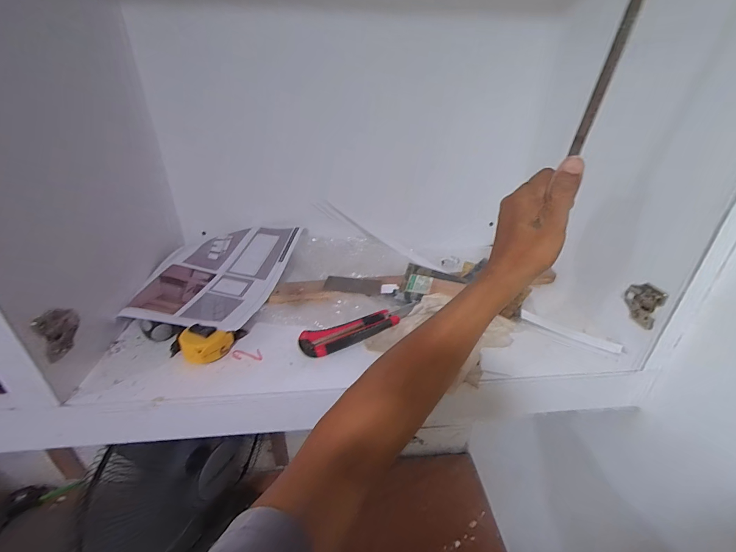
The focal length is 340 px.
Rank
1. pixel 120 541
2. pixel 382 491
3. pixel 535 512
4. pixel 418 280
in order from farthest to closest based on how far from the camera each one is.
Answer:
pixel 382 491 > pixel 535 512 > pixel 120 541 > pixel 418 280

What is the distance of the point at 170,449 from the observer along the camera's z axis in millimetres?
648

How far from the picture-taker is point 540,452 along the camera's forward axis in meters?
0.70

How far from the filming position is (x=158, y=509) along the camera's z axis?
0.67 m

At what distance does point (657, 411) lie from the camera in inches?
17.63

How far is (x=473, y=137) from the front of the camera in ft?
2.31

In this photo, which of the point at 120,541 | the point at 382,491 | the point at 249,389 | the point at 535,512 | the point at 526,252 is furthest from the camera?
the point at 382,491

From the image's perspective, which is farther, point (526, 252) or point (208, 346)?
point (208, 346)

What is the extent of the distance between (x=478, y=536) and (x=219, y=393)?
0.94 metres

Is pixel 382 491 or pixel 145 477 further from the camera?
pixel 382 491

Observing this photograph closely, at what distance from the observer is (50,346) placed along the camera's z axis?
39.0cm

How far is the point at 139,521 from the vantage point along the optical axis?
648mm

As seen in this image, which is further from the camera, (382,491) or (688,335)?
(382,491)

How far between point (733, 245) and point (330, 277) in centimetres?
50.0

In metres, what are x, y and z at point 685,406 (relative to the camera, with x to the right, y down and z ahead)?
(0.387, 0.160, 0.415)

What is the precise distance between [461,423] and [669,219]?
938 millimetres

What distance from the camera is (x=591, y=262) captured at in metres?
0.52

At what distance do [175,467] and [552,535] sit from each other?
77.9 cm

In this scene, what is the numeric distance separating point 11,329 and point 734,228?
95.6 cm

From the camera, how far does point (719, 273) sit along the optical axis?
1.206ft

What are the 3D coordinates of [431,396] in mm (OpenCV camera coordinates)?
(65, 124, 348)

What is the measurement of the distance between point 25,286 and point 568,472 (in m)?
0.93

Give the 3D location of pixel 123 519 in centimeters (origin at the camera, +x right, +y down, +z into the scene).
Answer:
(-44.5, 44.4, 62.0)
